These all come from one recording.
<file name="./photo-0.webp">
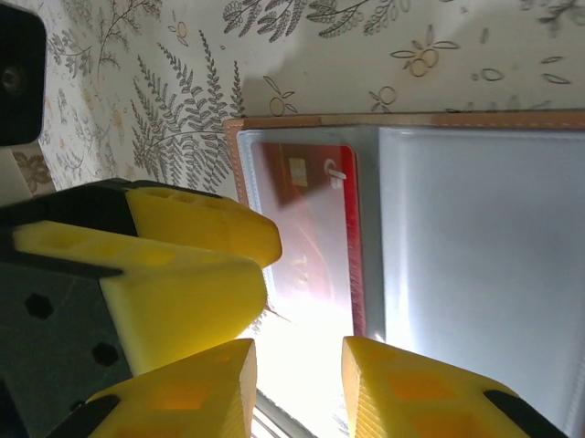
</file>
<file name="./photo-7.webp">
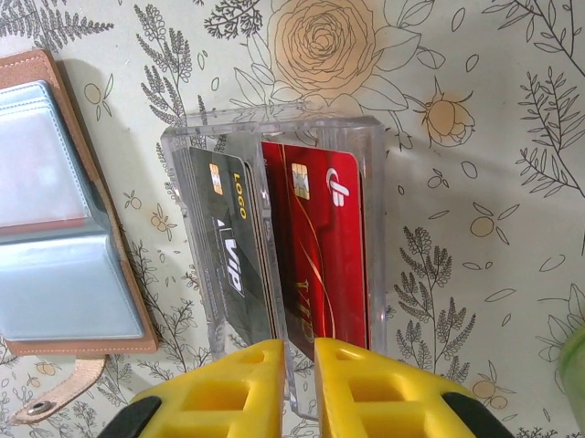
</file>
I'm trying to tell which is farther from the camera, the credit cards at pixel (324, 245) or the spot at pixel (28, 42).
spot at pixel (28, 42)
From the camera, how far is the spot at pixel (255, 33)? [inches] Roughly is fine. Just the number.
5
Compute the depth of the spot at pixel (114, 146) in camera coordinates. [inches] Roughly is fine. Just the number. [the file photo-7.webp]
6
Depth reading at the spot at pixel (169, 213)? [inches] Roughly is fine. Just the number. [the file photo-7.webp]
7
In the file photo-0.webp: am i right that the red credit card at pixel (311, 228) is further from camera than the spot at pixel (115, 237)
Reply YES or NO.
YES
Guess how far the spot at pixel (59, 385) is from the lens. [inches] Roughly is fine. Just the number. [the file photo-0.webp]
3
